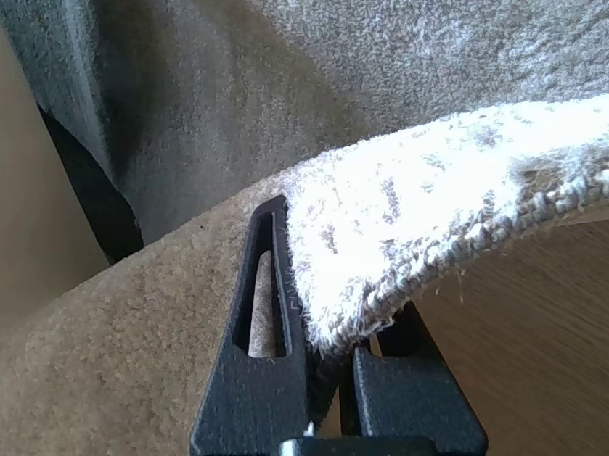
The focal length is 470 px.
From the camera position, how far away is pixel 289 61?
33.9 centimetres

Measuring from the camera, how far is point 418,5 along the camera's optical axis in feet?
0.849

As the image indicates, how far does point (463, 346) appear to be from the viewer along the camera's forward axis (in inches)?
15.53

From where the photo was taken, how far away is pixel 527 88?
24.5 centimetres

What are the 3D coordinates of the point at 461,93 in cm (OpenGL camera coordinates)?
(8.8, 7.6, -26.7)

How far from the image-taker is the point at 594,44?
218 millimetres

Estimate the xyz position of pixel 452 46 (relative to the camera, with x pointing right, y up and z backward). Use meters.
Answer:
(0.081, 0.099, -0.260)

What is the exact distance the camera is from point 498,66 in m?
0.249

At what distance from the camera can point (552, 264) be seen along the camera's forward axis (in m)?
0.311

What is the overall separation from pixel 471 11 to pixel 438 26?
20mm

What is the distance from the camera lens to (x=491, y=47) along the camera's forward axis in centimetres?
24.7

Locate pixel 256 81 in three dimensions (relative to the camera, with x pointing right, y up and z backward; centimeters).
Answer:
(-3.9, 11.6, -36.9)

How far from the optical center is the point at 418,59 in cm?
27.6

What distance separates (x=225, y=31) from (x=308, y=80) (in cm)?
8.9
